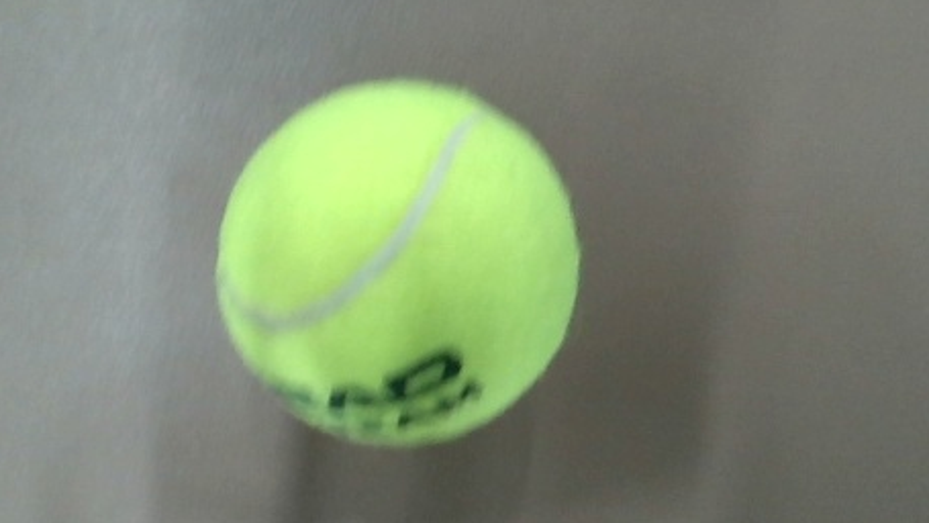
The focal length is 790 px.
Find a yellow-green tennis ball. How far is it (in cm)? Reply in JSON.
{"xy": [399, 262], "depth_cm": 12.1}
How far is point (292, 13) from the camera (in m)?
0.17
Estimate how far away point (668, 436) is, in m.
0.19
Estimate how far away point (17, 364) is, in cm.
17.4
